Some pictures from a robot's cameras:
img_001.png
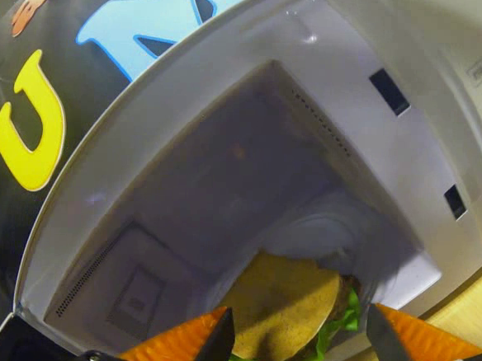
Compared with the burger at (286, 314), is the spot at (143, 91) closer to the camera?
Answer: yep
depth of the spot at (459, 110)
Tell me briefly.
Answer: 2.9 inches or so.
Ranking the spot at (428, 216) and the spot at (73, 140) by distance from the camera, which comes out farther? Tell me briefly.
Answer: Farther: the spot at (73, 140)
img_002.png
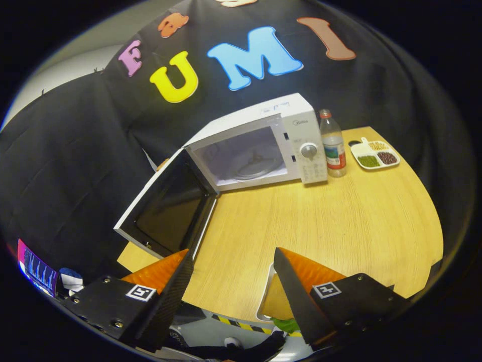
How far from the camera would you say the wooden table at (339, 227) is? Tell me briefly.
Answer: Estimated at 12.3 inches.
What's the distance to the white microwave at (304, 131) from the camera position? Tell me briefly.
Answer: Roughly 13.4 inches from the viewpoint.
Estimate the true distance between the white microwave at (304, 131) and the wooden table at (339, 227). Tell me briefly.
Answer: They're about 10.2 inches apart.
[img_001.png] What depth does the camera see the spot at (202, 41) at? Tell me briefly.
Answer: Its depth is about 3.5 inches.
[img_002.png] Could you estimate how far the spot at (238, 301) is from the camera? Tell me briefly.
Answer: I'd say 10.2 inches.
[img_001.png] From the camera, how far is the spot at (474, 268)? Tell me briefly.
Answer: Looks like 4.7 inches.
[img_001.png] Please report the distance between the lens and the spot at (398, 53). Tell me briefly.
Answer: 3.0 inches.
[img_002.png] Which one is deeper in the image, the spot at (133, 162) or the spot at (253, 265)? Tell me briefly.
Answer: the spot at (133, 162)
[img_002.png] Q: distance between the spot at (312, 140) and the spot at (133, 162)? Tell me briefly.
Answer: Roughly 44.7 inches in a straight line.
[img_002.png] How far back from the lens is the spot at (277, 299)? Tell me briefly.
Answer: Roughly 8.9 inches from the viewpoint.
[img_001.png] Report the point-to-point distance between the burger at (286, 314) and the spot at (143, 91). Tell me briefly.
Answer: About 6.2 inches apart.
